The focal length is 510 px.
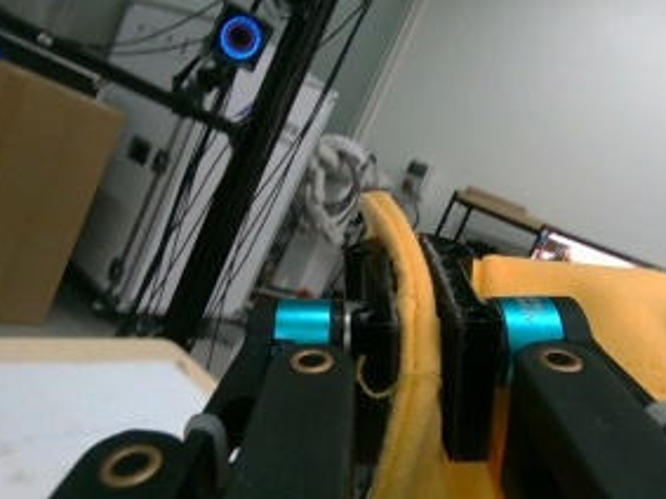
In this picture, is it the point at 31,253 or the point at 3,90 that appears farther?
the point at 31,253

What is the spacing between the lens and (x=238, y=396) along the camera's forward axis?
0.07 m

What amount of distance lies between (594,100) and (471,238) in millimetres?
1132

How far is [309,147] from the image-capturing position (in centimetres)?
256.6

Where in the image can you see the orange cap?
(605, 321)

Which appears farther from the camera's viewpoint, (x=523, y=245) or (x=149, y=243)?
(x=523, y=245)

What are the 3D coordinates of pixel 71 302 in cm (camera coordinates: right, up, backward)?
(-116.5, -23.7, -231.5)

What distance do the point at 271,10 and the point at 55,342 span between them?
104.1cm

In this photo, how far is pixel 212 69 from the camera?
4.210 ft

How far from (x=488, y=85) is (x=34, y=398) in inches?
138.19

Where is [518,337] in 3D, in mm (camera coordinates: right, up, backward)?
(30, -14, -81)

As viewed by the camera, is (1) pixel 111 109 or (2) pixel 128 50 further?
(2) pixel 128 50

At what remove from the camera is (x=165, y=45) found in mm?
2434

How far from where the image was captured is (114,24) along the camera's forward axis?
2.69 m

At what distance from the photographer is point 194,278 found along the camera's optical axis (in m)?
1.55

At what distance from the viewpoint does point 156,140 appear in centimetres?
216.5

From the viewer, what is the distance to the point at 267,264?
10.590ft

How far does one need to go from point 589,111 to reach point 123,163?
2.65 metres
